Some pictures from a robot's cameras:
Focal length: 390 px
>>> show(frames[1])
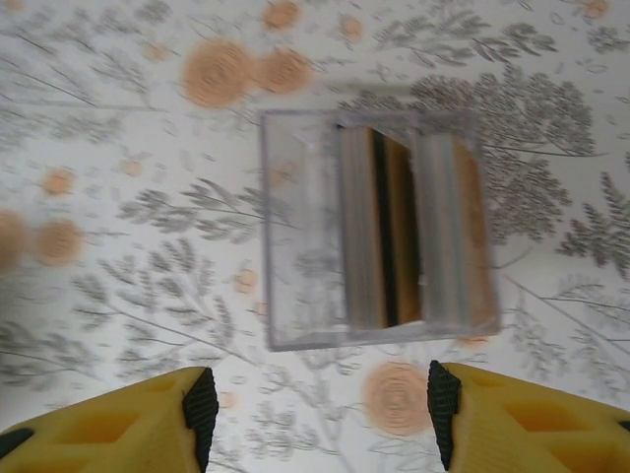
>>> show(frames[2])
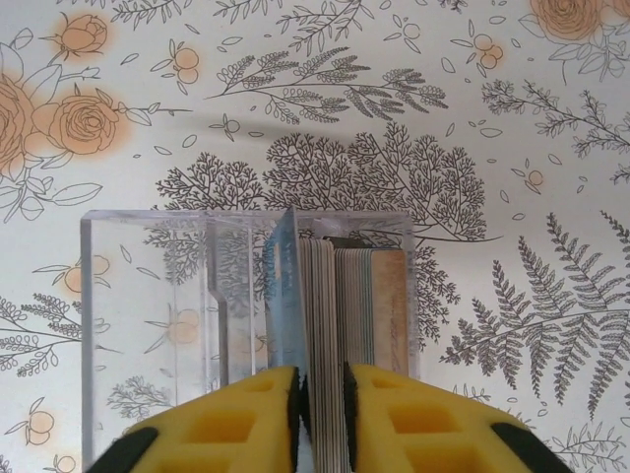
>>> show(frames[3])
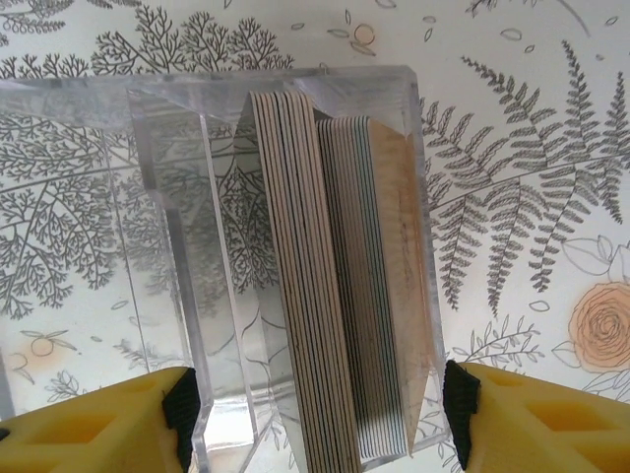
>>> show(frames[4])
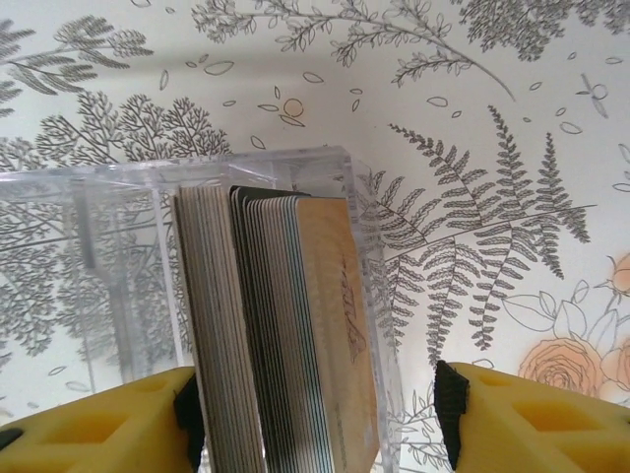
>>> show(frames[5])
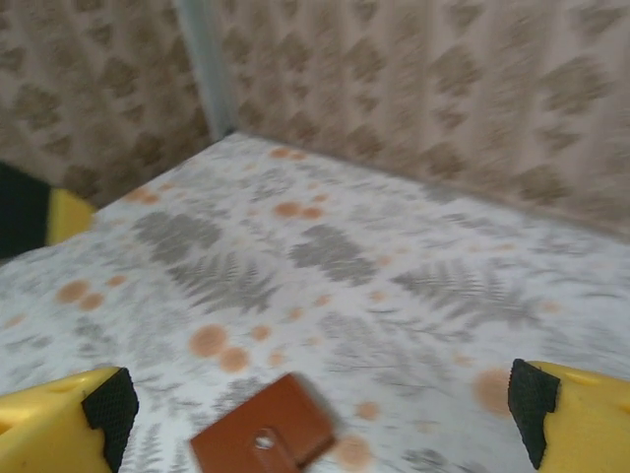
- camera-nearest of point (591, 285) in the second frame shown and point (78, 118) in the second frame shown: Point (78, 118) in the second frame shown.
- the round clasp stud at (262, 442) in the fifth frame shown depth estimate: 30.7 cm.
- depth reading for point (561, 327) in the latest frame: 38.4 cm.
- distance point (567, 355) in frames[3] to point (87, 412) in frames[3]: 17.9 cm.
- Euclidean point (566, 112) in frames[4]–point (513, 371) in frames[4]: 11.2 cm.
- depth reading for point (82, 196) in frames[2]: 16.4 cm.
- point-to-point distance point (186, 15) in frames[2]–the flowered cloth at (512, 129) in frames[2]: 16.4 cm.
